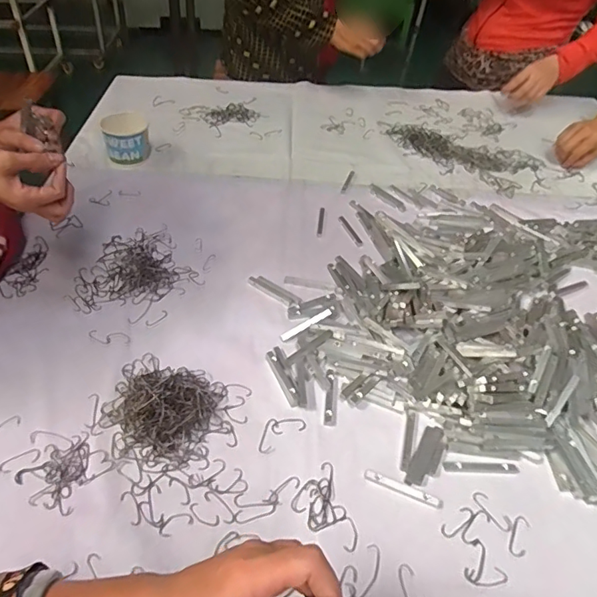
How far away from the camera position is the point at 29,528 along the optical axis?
46.6cm

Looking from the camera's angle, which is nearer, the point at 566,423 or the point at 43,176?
the point at 43,176

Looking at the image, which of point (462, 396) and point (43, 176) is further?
point (462, 396)

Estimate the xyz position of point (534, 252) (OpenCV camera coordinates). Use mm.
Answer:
(364, -74, 806)

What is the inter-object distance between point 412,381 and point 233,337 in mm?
233

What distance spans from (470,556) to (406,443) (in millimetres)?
121

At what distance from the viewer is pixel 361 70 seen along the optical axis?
142.0 centimetres

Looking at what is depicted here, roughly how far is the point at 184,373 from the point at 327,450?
19.6 centimetres

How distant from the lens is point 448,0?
1762 millimetres

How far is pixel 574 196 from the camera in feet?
3.24

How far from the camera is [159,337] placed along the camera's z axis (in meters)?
0.65

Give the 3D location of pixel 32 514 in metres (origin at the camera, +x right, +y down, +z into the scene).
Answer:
(-0.269, 0.218, 0.476)

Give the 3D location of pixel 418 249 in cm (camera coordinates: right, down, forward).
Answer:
(18.7, -8.0, 79.5)

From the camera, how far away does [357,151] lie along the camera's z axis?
3.470 ft

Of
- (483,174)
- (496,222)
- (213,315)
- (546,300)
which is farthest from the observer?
(483,174)

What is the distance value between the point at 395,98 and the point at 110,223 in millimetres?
807

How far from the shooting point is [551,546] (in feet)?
1.72

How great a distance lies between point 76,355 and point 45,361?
0.04 meters

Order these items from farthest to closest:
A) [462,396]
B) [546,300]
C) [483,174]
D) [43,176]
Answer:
1. [483,174]
2. [546,300]
3. [462,396]
4. [43,176]

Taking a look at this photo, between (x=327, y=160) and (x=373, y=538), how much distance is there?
28.42 inches

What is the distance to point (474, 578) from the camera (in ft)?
1.62

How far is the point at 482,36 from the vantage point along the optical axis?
1.33 meters

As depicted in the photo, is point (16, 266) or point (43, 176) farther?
point (16, 266)
